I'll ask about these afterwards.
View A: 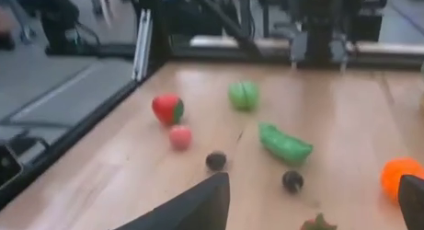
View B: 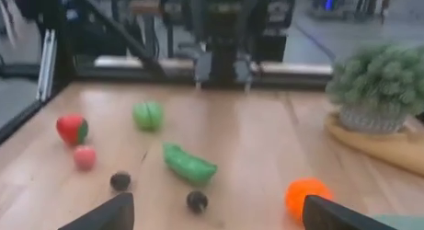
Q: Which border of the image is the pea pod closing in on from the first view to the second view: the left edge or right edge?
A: Left edge
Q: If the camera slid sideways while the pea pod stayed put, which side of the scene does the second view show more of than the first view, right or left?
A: Right
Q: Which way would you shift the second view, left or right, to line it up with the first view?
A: Right
